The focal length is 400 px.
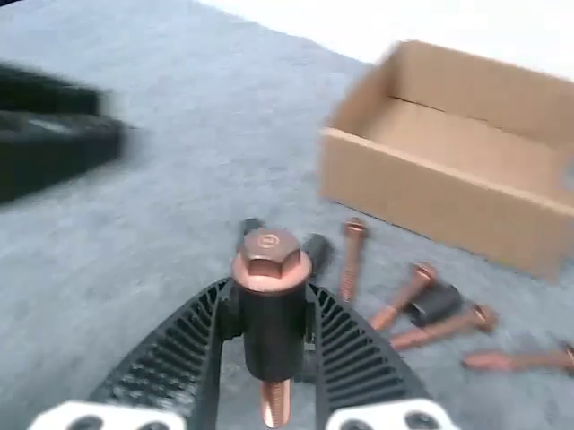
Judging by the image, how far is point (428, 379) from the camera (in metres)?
0.25

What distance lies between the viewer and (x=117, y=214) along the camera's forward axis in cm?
32.1

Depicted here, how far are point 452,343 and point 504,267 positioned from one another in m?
0.08

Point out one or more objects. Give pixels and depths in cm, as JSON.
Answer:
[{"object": "copper hex-head bolt", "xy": [270, 260], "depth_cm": 10.4}, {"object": "black cylindrical sleeve", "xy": [269, 340], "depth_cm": 11.8}]

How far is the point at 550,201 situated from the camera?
25.7cm

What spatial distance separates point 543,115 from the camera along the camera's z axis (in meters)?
0.39

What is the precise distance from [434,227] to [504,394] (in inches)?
4.60

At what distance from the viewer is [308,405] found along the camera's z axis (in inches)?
9.37

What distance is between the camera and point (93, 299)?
27.3 centimetres

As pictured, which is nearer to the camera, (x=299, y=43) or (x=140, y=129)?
(x=140, y=129)

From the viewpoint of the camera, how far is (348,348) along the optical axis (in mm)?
95

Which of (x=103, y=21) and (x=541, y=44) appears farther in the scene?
(x=103, y=21)

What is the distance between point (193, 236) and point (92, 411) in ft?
0.80

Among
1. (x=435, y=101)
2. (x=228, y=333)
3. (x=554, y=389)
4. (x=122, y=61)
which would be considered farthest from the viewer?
(x=122, y=61)

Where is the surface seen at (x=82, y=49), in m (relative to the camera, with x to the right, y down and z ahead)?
(-0.250, -0.195, 0.477)

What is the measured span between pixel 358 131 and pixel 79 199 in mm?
254

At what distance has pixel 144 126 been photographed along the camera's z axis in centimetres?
39.2

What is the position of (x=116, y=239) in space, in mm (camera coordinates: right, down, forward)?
(-135, 18, 306)
